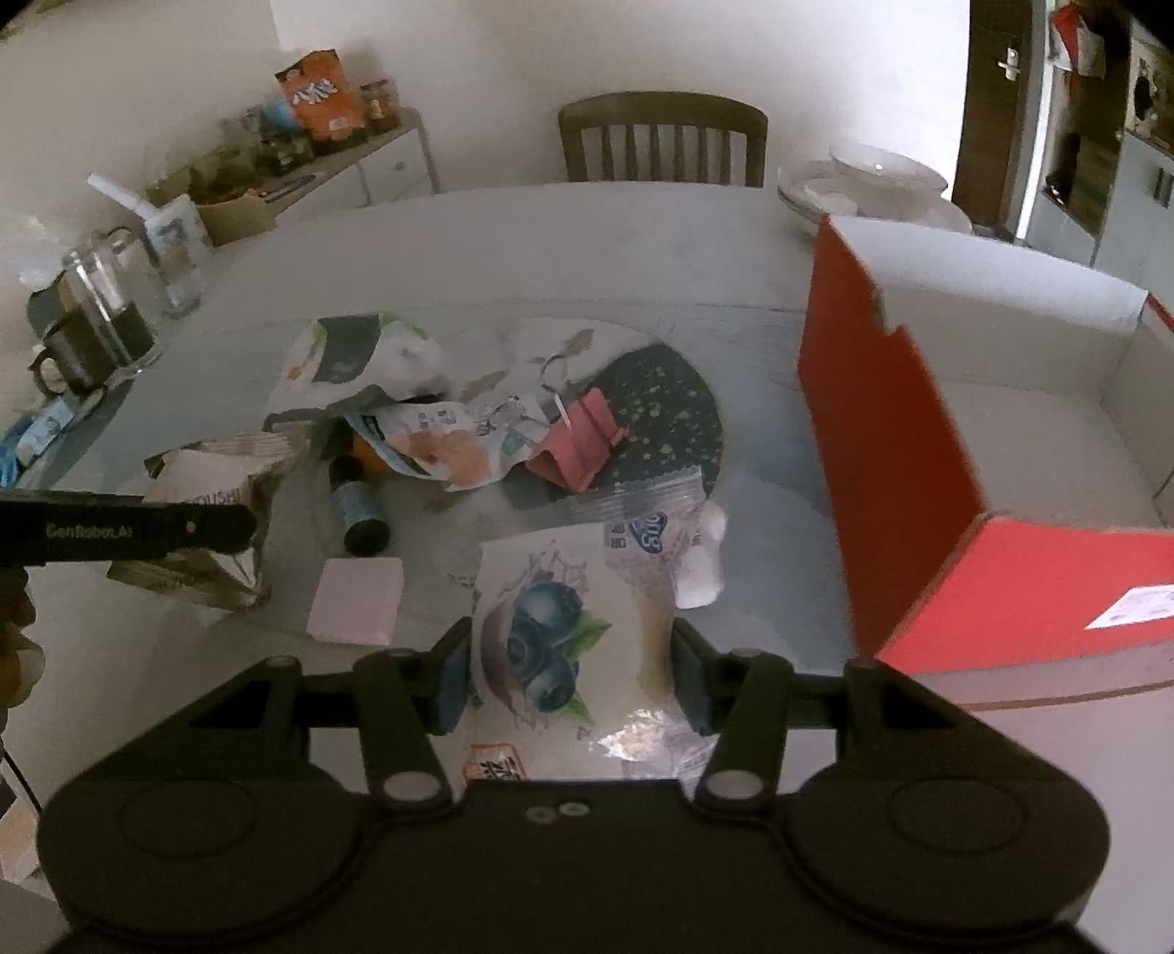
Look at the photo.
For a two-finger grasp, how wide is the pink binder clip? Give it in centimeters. I'd estimate 3.3 centimetres.
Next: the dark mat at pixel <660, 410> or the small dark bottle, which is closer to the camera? That's the small dark bottle.
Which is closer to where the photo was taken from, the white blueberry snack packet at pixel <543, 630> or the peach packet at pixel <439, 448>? The nearer one is the white blueberry snack packet.
